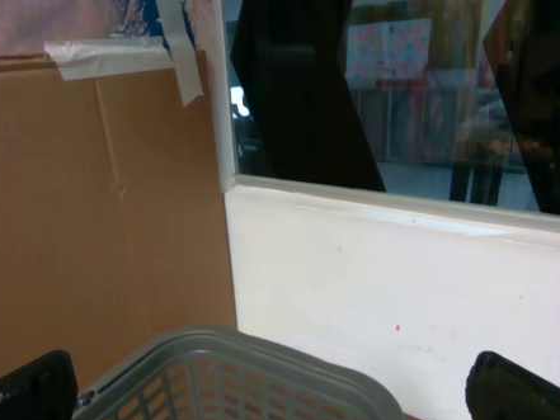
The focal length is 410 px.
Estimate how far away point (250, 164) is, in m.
0.805
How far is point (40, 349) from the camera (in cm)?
54.2
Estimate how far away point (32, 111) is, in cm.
48.4
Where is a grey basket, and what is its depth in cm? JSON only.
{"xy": [216, 393], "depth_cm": 51.8}
